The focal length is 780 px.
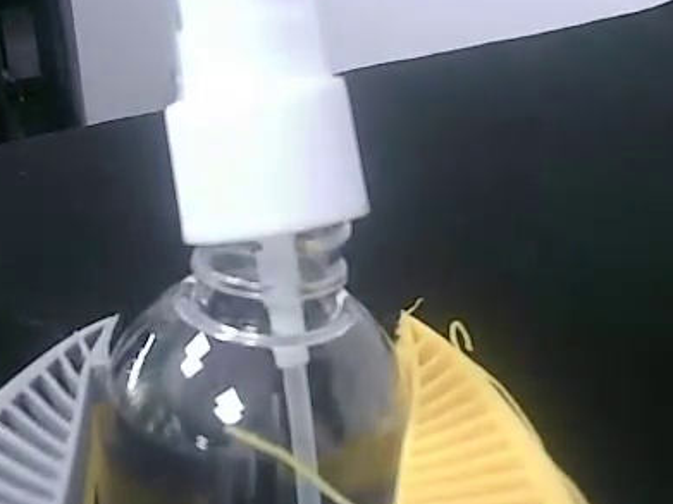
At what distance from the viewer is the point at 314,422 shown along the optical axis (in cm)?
9.7

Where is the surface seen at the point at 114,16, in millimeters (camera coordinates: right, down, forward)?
(-440, -470, 1510)

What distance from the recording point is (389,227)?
16.99 inches

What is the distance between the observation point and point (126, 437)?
0.331 feet

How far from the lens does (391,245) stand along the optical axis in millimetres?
418

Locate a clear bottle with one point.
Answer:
(231, 430)

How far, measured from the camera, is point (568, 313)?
1.233 feet

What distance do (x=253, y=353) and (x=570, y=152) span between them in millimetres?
459

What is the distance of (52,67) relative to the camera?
150.2cm

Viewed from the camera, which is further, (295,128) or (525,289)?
(525,289)

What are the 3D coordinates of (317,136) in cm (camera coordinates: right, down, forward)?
(-0.2, -1.3, 9.1)

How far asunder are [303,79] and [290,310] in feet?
0.094

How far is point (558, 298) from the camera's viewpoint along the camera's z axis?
38.5 centimetres

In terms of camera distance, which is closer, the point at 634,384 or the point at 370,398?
the point at 370,398

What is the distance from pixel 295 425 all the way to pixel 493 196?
0.386m

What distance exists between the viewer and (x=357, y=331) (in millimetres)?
104

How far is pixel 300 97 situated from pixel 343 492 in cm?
4.8

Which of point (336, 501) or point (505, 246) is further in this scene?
point (505, 246)
